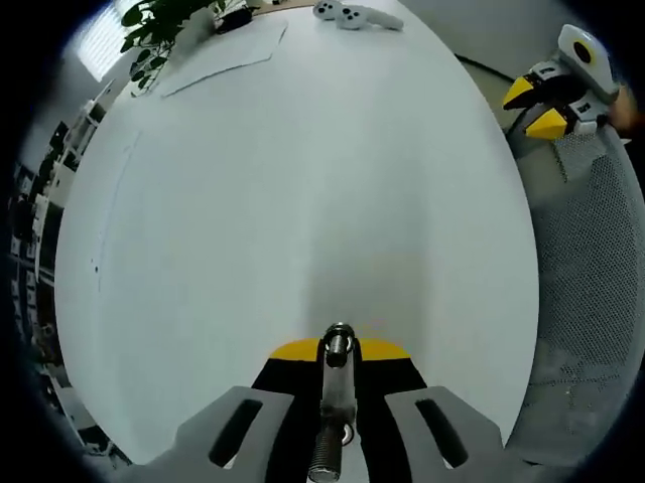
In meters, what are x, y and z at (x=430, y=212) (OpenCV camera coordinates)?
(0.082, -0.027, 0.164)

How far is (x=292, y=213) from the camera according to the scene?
170 mm

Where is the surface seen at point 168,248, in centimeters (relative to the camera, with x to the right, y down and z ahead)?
(-17.0, 0.3, 17.2)

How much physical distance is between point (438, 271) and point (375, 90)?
8.29 inches

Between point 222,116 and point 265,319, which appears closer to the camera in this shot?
point 265,319

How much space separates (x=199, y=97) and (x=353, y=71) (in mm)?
239

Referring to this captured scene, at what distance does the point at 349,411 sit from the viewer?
5.26 inches

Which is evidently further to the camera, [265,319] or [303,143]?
[303,143]

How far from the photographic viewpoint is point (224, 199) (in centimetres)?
17.8

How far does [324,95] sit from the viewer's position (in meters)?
0.200

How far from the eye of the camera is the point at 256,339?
15.0 cm

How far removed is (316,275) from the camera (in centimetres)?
15.9

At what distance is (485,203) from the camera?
6.39 inches

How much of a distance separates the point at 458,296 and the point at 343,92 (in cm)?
24.1

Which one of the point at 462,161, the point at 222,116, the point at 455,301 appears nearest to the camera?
the point at 455,301

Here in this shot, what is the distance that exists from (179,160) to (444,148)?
0.300 metres

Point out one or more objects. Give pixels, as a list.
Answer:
- threaded stud [327,451]

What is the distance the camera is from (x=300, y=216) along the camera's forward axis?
6.66 inches
